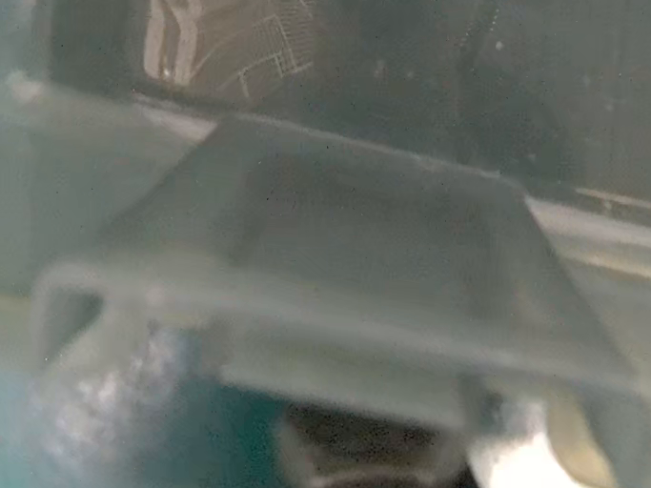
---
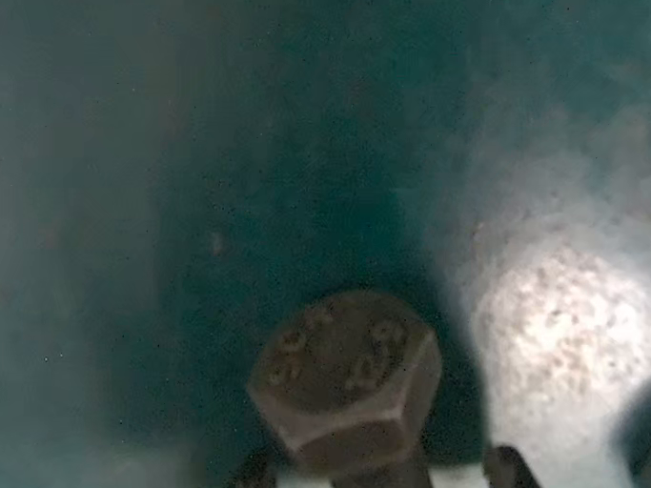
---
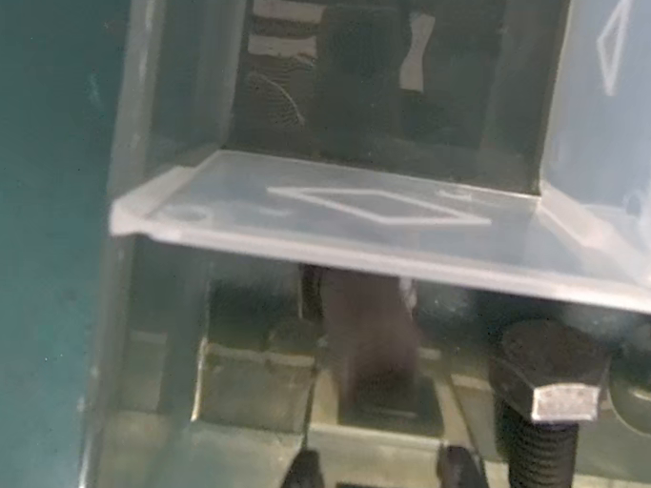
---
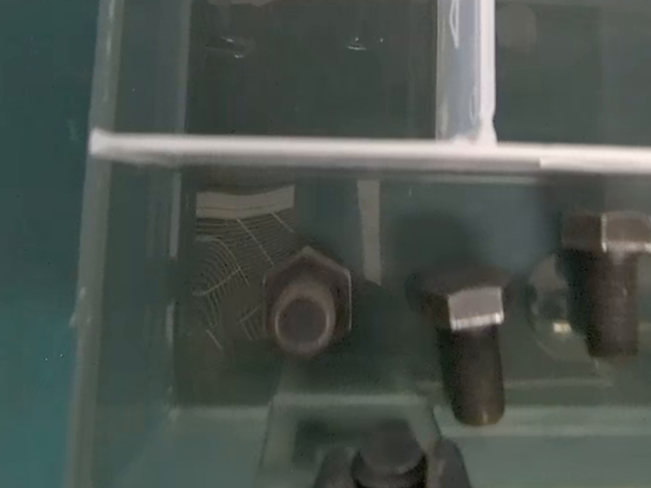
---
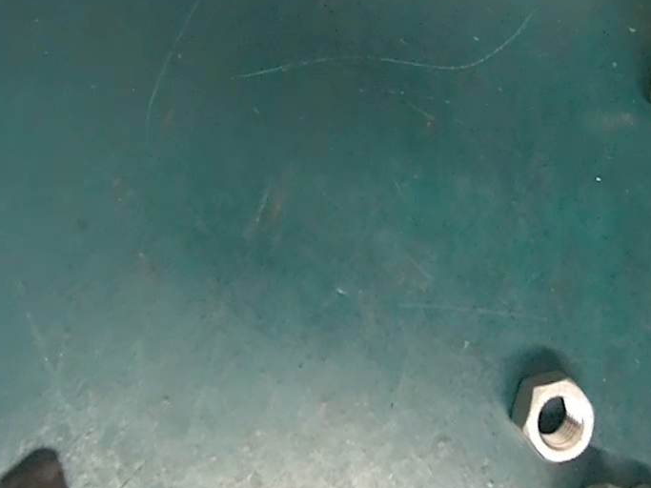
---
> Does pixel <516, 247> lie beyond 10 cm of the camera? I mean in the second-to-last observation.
yes
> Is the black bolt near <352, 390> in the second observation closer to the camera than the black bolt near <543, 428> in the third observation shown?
yes
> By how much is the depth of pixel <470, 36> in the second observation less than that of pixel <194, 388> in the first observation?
2.0 cm
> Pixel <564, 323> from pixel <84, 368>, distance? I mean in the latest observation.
15.8 cm
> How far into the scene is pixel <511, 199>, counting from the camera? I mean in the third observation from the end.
12.9 cm
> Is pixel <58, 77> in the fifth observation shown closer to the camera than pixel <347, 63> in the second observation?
no
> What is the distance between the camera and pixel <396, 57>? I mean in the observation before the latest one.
16.8 cm
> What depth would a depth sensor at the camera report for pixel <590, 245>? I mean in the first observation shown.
8.5 cm
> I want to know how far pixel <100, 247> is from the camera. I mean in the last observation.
20.9 cm
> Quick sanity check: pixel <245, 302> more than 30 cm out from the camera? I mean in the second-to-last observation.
no
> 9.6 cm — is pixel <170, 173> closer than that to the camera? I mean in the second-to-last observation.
no
